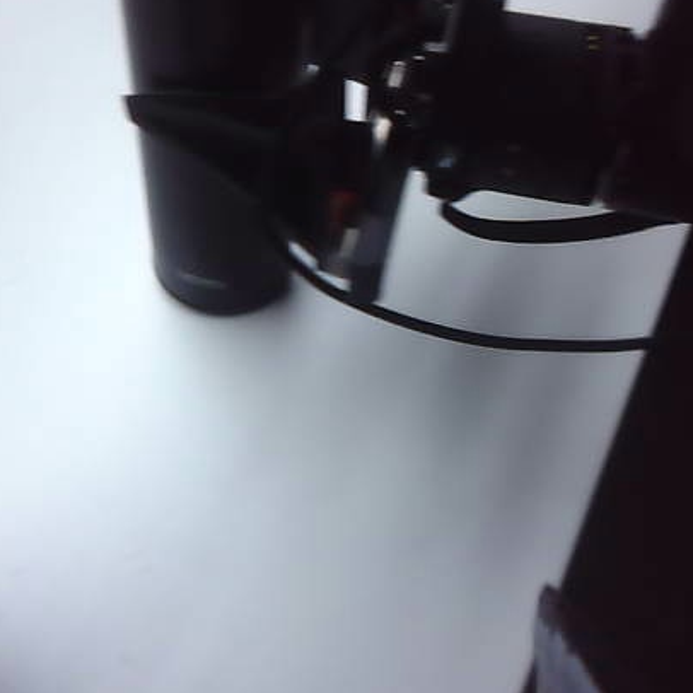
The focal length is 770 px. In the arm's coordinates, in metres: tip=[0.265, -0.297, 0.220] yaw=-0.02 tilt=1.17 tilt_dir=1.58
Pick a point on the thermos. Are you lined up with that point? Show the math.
Thermos: pixel (210, 236)
Going straight down, the gripper lands: below the image
Gap right in the image ≈ -0.038 m
Gap up in the image ≈ 0.182 m
Image right, in the arm's axes = (cos(yaw), sin(yaw)) = (cos(-0.02), sin(-0.02)) = (1.000, -0.020)
Image up, in the arm's axes = (-sin(yaw), cos(yaw)) = (0.020, 1.000)
Move = gap right · image right + gap up · image up = -0.038 · (1.000, -0.020) + 0.182 · (0.020, 1.000) = (-0.034, 0.183) m
New position = tip + move = (0.265, -0.297) + (-0.034, 0.183) = (0.231, -0.114) m
Length of the move = √((-0.034)² + 0.183²) = 0.186 m
Lined up (within 0.02 m)? 0.186 ≥ 0.02, so no
